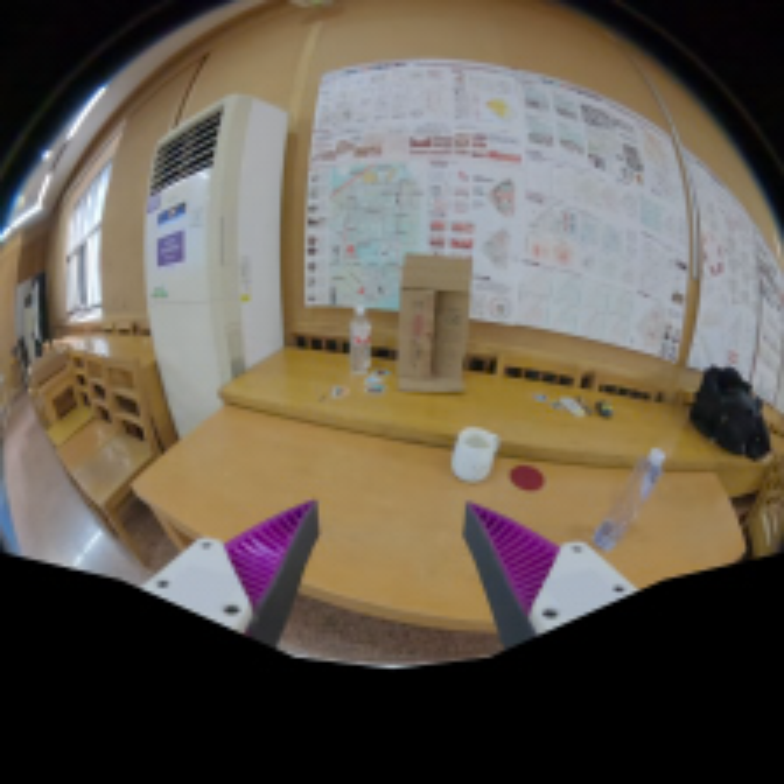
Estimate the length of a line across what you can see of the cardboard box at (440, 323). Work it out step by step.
Real span ~ 21.6 cm
Edge pixels: (400, 323), (467, 323)
Apparent span = 467 - 400 = 67 px
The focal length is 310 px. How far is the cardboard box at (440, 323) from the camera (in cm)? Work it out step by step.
Depth = focal length * real span / apparent span = 310 * 21.6 / 67 = 99.9 cm
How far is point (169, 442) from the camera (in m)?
1.197
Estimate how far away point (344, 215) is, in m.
1.031
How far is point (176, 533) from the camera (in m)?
0.555
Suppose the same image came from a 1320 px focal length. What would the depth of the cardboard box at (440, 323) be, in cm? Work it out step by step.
Depth = focal length * real span / apparent span = 1320 * 21.6 / 67 = 425.6 cm
